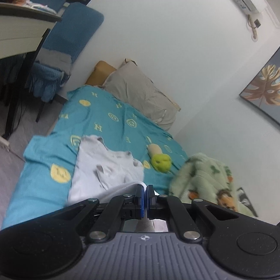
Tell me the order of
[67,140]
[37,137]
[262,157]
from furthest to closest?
[262,157] > [67,140] > [37,137]

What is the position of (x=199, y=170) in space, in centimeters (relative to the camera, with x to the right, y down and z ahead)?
(25.2, 12.8, 64.3)

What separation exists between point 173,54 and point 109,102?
75.6 centimetres

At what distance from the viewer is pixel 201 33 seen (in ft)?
3.877

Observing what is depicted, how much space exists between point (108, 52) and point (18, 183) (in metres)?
1.275

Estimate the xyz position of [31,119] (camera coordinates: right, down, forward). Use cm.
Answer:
(-83.6, -16.4, 101.7)

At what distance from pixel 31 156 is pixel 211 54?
1629 millimetres

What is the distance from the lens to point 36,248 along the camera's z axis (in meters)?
0.040

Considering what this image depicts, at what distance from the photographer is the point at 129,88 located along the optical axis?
124.1cm

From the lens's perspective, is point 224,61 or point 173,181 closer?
point 173,181

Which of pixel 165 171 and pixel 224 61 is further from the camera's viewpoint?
pixel 224 61

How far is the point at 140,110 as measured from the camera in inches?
50.90

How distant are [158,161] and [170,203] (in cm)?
78.3

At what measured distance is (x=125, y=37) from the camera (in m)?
1.190

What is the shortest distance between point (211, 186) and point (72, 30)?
4.895ft

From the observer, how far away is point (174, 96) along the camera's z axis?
59.97 inches

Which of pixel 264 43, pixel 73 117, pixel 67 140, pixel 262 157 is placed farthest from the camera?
pixel 264 43

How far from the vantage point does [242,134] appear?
42.44 inches

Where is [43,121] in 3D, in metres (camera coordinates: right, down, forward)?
(-0.767, -0.154, 1.100)

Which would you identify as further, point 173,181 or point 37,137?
point 173,181

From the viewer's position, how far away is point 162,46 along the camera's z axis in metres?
1.253

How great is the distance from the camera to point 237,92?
4.223 feet

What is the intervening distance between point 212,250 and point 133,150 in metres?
0.810
